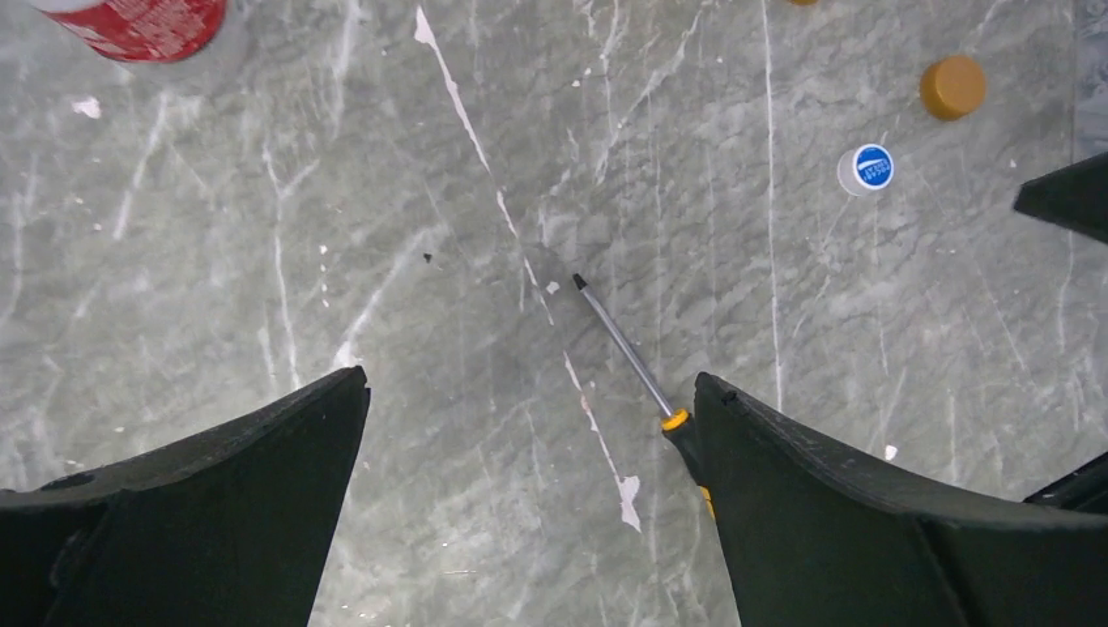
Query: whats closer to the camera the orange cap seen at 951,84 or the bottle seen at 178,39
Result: the bottle
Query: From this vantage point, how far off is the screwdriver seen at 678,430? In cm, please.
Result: 31.9 centimeters
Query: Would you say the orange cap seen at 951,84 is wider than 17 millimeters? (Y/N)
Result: Y
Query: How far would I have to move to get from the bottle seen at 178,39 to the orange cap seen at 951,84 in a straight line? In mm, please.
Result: 448 millimeters
